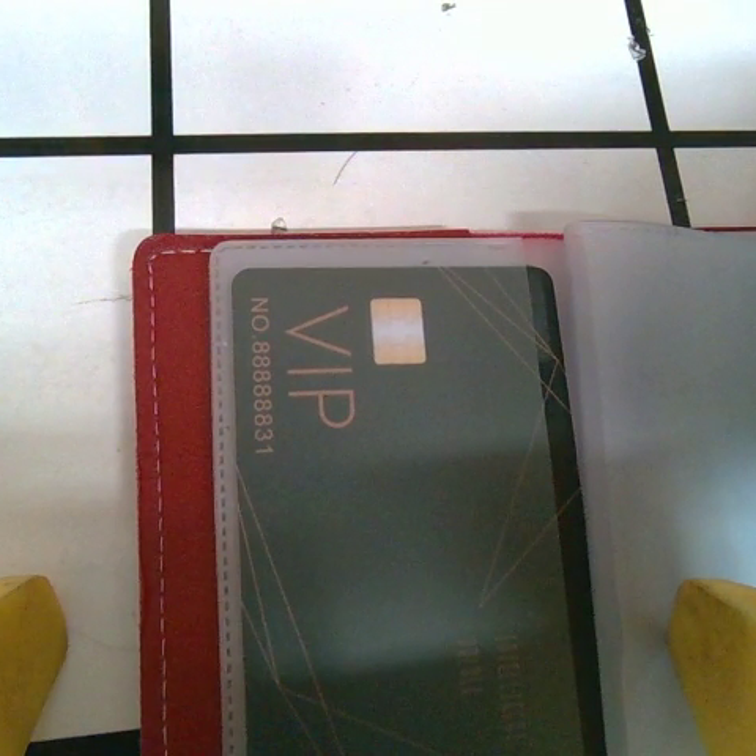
Tell me the horizontal and vertical moves to align the end effector with the black VIP credit card located at (402, 522). (in inches)

Right: 0.2 inches; up: 0.4 inches.

Along the gripper's axis, how far is the black VIP credit card located at (402, 522) ahead of the jaws, in inches?

0.3 inches.

